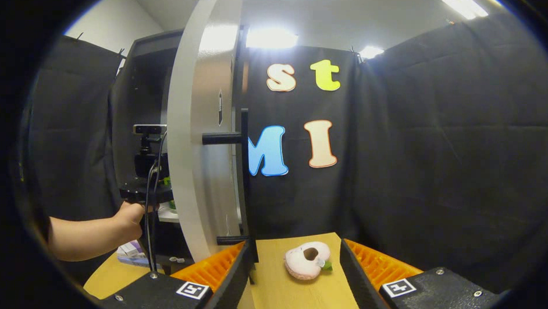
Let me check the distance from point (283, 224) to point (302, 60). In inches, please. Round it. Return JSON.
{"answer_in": 47}
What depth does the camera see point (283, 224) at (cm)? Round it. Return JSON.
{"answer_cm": 97}
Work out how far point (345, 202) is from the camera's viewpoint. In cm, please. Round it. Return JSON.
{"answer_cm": 101}
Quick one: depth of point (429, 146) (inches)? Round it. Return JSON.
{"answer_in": 24}
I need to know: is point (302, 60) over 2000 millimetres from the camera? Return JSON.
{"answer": false}
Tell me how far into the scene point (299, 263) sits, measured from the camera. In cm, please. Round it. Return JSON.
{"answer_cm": 53}
